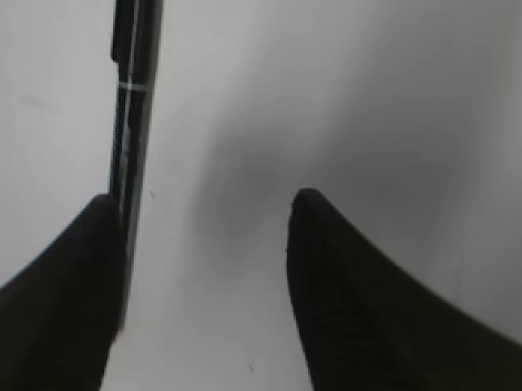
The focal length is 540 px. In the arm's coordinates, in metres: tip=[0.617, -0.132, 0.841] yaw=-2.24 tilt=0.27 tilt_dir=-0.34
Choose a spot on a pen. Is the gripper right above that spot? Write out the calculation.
Pen: at (136, 21)
Going straight down, the gripper lands at: (217, 177)
Error right in the image: about -0.024 m
Error up in the image: about 0.048 m
Image right, in the arm's axes = (cos(yaw), sin(yaw)) = (cos(-2.24), sin(-2.24)) = (-0.620, -0.784)
Image up, in the arm's axes = (-sin(yaw), cos(yaw)) = (0.784, -0.620)
Move = error right * image right + error up * image up = -0.024 * (-0.620, -0.784) + 0.048 * (0.784, -0.620) = (0.053, -0.011) m
New position = tip + move = (0.617, -0.132) + (0.053, -0.011) = (0.670, -0.143) m
Length of the move = sqrt(0.053^2 + (-0.011)^2) = 0.054 m
Lined up (within 0.02 m)? 0.054 >= 0.02, so no
